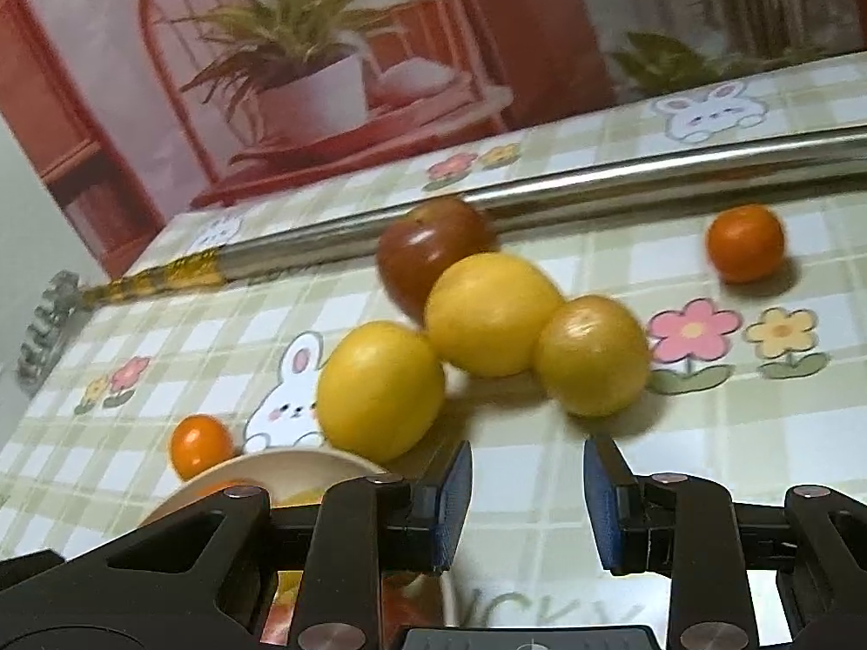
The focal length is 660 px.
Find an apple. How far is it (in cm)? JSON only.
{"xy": [433, 246], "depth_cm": 31.2}
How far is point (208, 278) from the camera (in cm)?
47.5
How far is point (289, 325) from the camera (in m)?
0.40
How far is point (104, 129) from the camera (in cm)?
73.9
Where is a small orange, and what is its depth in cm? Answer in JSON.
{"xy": [744, 244], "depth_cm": 27.4}
